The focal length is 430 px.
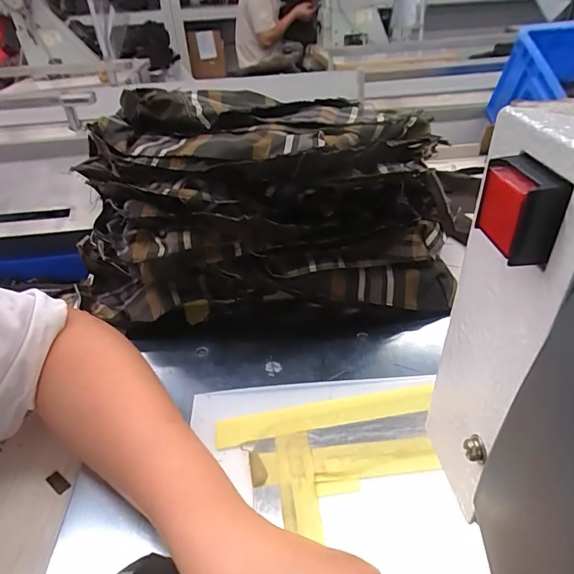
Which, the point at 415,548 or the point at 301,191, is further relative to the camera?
the point at 301,191

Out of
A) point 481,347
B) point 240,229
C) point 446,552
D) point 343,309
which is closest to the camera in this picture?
point 481,347

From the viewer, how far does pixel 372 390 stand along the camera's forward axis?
0.34 m

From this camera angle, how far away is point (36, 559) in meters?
0.27

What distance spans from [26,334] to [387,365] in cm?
27.3

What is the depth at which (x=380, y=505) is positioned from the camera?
0.27 m

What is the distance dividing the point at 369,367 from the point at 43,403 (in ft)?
0.82

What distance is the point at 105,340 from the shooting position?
0.31 metres

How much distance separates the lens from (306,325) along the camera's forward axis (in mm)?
431

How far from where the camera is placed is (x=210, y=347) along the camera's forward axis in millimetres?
396

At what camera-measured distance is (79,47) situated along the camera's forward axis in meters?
1.92

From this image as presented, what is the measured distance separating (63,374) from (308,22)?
8.437 ft

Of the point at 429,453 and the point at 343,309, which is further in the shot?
the point at 343,309

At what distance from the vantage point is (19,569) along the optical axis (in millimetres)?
261

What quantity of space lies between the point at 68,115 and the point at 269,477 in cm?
107.2

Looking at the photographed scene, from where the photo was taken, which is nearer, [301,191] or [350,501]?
[350,501]

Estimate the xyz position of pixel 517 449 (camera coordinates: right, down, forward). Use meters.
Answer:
(0.059, 0.041, 0.109)

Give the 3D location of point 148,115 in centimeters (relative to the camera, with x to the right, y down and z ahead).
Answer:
(-13.4, -16.6, 41.3)

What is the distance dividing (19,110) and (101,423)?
1101mm

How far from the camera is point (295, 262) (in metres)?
0.39

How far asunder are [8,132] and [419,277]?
3.683ft

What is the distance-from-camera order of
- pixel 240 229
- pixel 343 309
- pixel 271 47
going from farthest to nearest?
pixel 271 47 → pixel 343 309 → pixel 240 229

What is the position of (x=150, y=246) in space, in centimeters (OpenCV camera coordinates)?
(-12.2, -3.6, 38.4)
